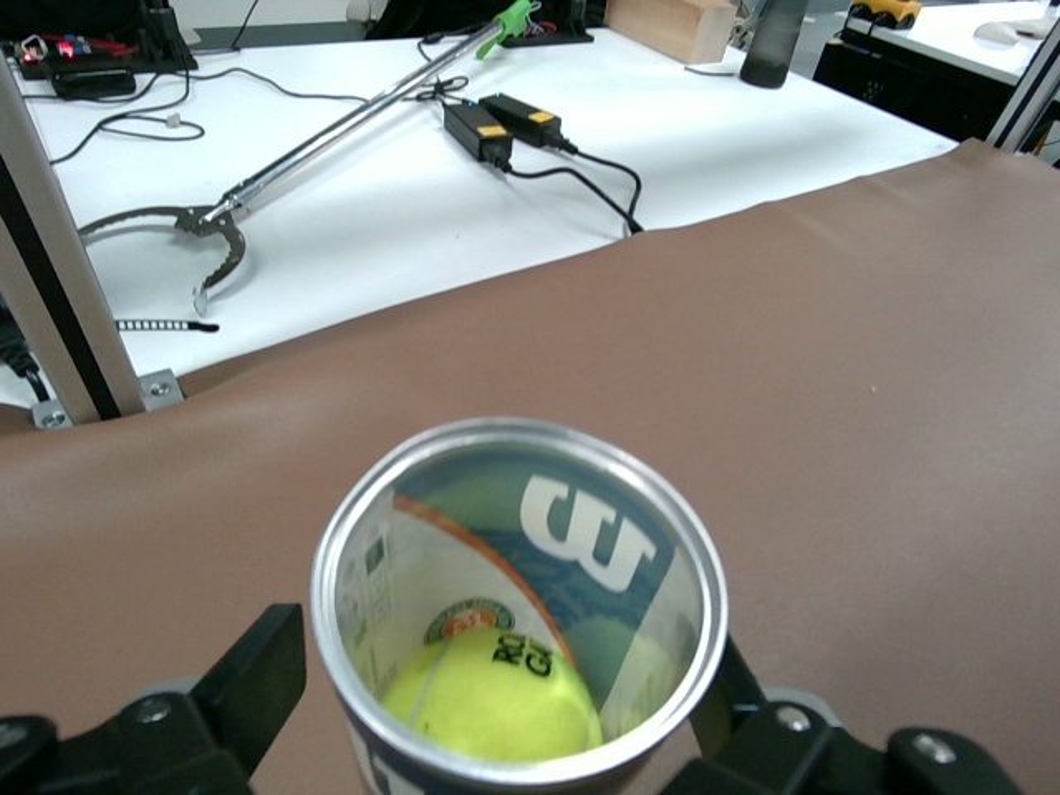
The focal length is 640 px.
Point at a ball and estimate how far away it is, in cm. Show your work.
Pixel: (487, 694)
Endpoints: (398, 675), (597, 715)
Span in pixels = sqrt((597 - 398)^2 + (715 - 675)^2) = 203 px
True span ≈ 5.1 cm
Distance from the camera = focal length * true span / span in pixels = 640 * 5.1 / 203 = 16.1 cm
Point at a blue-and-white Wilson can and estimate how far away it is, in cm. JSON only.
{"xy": [505, 522], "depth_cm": 16.3}
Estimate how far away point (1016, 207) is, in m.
0.816
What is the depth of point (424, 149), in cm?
74.1
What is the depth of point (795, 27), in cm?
108.4
